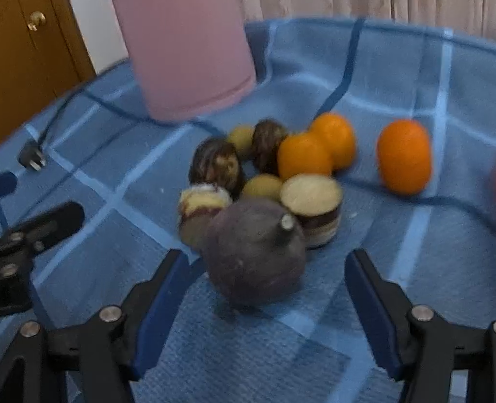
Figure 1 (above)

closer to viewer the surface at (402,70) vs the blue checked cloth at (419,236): blue checked cloth at (419,236)
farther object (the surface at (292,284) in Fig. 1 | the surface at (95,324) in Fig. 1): surface at (292,284) in Fig. 1
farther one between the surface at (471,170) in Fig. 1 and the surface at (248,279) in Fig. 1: surface at (471,170) in Fig. 1
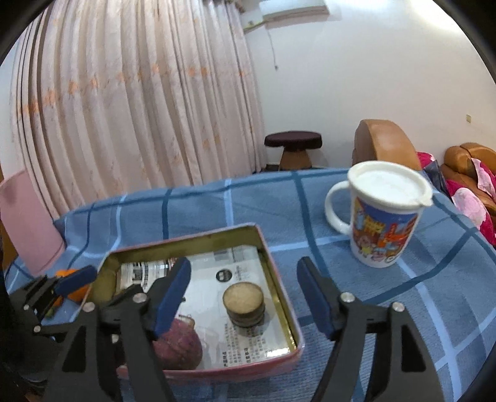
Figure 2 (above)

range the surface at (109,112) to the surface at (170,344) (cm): 132.1
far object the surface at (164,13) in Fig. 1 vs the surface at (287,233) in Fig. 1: surface at (164,13) in Fig. 1
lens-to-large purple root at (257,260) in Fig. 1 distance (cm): 12.0
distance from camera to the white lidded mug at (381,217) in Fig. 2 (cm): 13.6
